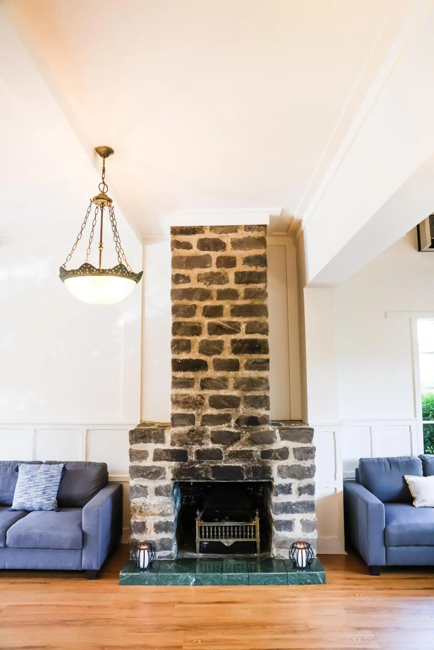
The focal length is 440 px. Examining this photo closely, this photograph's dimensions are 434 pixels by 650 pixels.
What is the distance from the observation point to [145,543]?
11.7ft

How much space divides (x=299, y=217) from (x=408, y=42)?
7.48ft

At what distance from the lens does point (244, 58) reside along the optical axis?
1.81 m

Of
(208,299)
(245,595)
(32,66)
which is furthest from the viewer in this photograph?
(208,299)

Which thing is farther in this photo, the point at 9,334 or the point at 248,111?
the point at 9,334

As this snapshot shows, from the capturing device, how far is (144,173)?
2947mm

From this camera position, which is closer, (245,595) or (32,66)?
(32,66)

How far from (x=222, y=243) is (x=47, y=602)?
3006 millimetres

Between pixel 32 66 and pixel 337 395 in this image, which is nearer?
pixel 32 66

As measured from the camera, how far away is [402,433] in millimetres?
4285

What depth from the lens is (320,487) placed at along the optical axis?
3.90 metres

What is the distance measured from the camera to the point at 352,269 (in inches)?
130

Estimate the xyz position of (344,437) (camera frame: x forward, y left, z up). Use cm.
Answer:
(427, -122, -108)

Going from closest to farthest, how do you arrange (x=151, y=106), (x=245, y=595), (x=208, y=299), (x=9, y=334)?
(x=151, y=106)
(x=245, y=595)
(x=208, y=299)
(x=9, y=334)

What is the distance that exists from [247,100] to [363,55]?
0.55 meters

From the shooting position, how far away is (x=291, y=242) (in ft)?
14.4

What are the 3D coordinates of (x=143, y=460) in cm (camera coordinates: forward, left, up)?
(366, 61, -112)

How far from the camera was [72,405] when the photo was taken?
14.3ft

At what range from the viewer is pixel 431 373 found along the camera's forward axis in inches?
174

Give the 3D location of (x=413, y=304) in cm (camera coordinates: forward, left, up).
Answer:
(437, -194, 20)

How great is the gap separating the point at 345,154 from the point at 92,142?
145 centimetres

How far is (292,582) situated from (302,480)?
0.74 metres

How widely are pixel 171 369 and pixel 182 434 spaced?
0.55 metres
